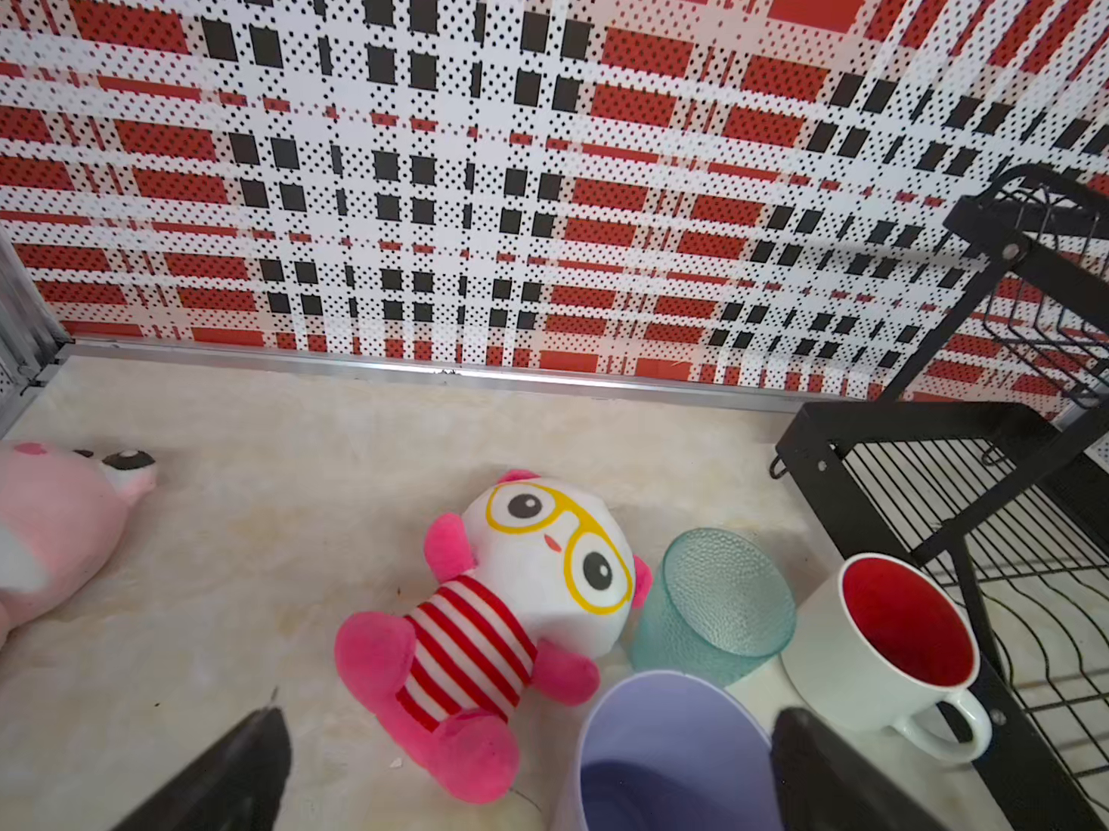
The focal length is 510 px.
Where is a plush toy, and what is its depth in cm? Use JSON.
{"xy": [534, 564], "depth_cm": 30.0}
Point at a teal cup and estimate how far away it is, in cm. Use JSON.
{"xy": [716, 621], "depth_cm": 27.4}
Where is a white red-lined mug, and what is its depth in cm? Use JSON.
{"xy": [852, 656], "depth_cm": 30.8}
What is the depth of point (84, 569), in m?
0.297
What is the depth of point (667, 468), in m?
0.483
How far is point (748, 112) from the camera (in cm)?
41.8
